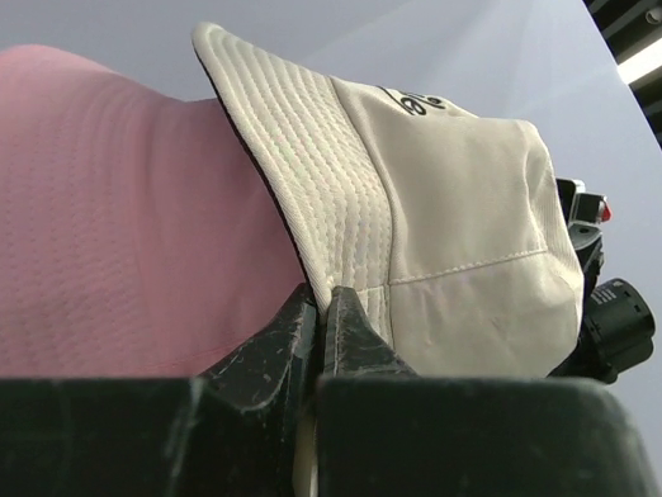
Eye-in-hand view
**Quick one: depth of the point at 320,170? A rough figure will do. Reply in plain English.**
Approximately 16 cm.

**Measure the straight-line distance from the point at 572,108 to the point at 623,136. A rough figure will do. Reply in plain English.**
The distance is about 10 cm.

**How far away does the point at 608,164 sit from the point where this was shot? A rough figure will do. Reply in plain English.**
The depth is 80 cm.

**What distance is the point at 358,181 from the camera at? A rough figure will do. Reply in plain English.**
Looks like 17 cm.

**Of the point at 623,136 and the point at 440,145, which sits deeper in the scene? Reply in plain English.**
The point at 623,136 is the more distant one.

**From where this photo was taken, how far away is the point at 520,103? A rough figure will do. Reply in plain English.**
80 cm from the camera.

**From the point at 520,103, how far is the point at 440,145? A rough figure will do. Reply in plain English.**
I get 69 cm.

